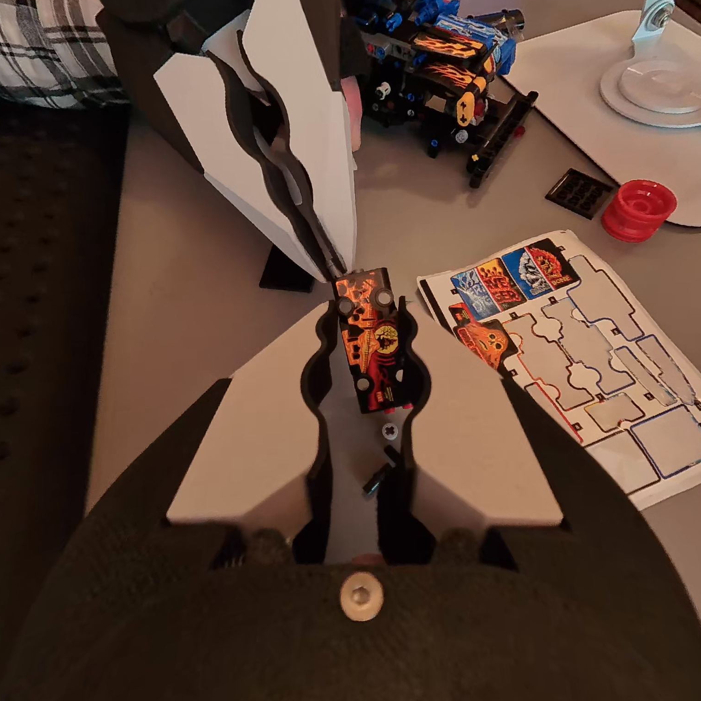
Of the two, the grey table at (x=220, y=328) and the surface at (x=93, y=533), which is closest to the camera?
The surface at (x=93, y=533)
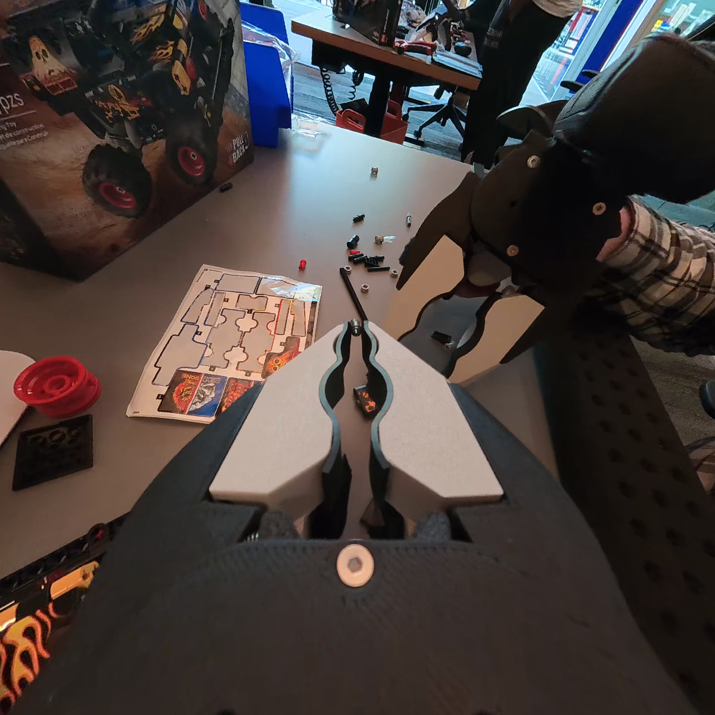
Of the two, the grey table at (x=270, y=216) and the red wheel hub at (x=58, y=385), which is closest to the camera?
The red wheel hub
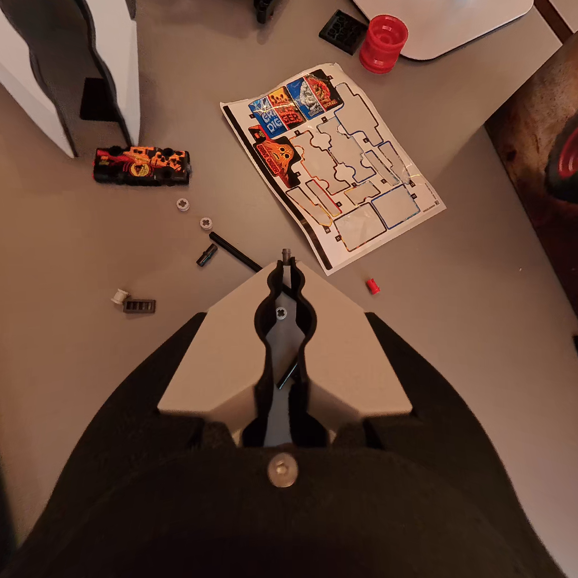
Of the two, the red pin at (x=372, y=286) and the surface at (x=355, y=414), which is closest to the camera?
The surface at (x=355, y=414)
